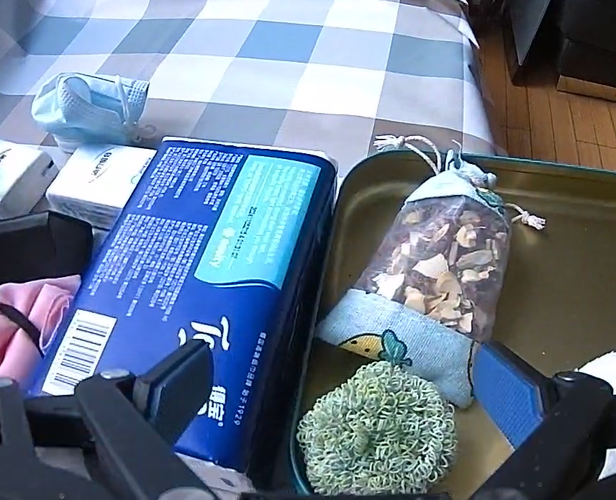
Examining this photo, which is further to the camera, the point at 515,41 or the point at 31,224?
the point at 515,41

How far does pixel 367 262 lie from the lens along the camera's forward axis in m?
0.291

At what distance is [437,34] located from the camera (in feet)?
1.465

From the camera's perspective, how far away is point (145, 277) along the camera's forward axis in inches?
8.78

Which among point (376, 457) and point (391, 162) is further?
point (391, 162)

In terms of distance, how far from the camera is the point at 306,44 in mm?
437

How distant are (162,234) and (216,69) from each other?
232 mm

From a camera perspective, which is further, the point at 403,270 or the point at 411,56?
the point at 411,56

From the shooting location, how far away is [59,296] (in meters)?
0.225

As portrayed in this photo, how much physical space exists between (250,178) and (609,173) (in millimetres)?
211

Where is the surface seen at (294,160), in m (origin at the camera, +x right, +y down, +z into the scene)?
(-0.007, -0.044, 0.263)

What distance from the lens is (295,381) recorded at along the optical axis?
0.236 m

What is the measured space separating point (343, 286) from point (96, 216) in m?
0.155

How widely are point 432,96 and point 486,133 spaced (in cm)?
5.1

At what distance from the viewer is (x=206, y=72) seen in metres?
0.418

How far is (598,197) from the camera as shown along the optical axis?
11.75 inches

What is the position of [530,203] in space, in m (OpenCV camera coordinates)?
(0.134, -0.027, 0.306)
